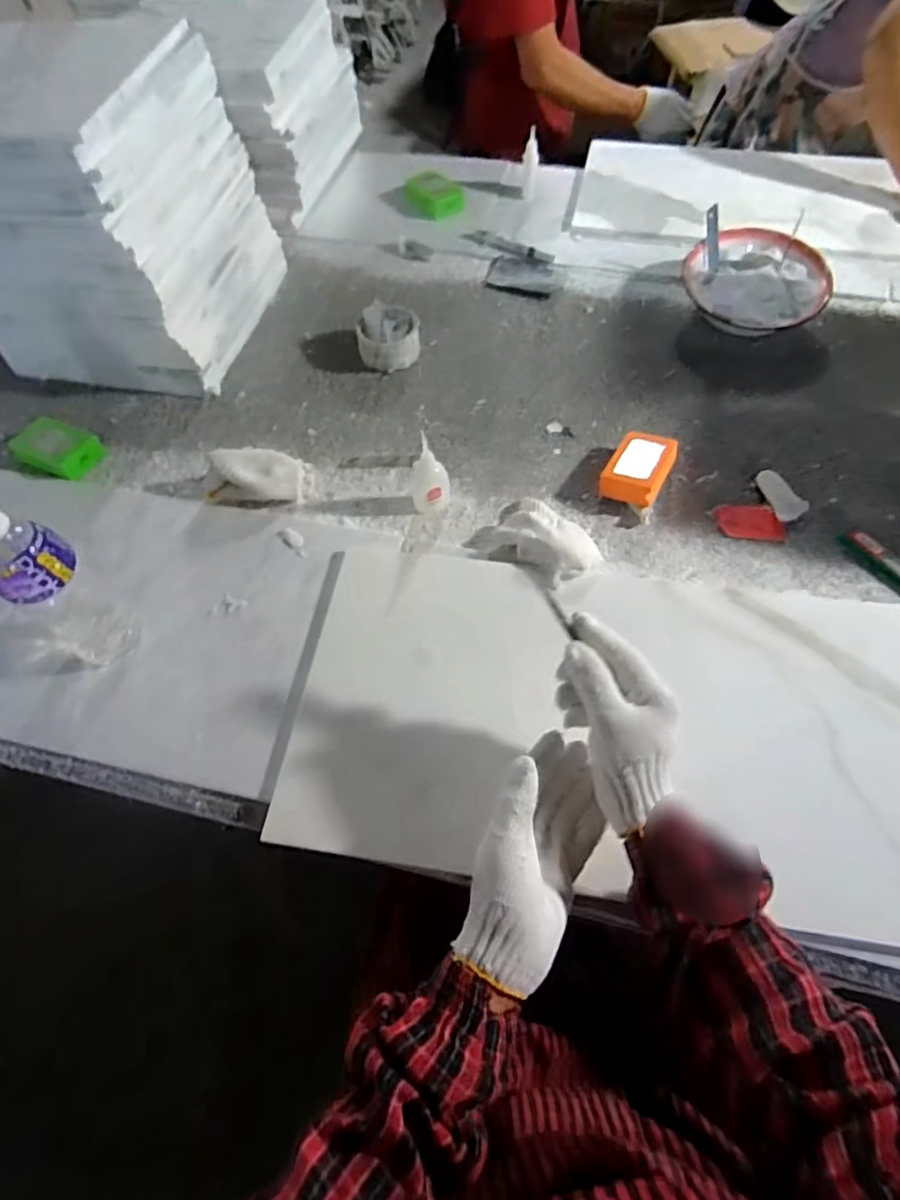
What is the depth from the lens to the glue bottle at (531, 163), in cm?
101.7
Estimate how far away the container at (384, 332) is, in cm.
83.2
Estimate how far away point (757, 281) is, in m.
0.82
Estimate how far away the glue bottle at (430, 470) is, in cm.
65.7
